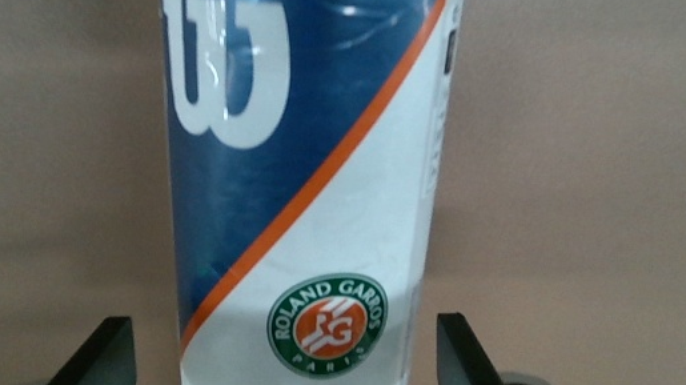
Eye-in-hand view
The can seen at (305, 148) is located 8.1 centimeters from the end effector's fingertips.
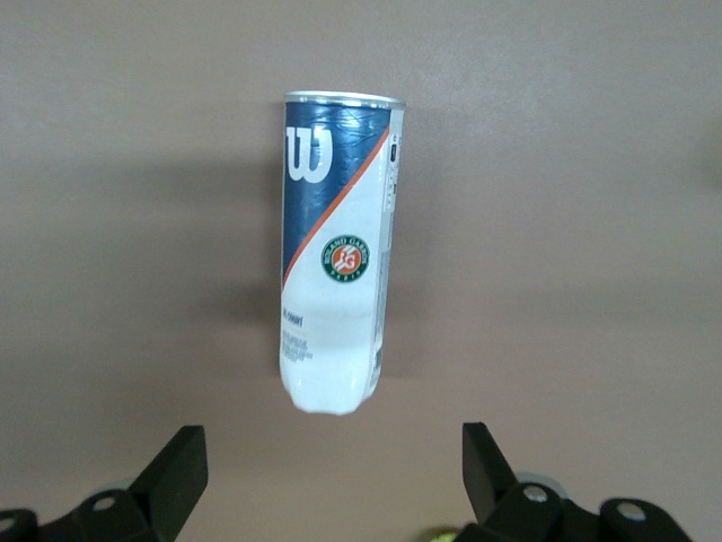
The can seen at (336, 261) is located 12.3 centimeters from the end effector's fingertips.
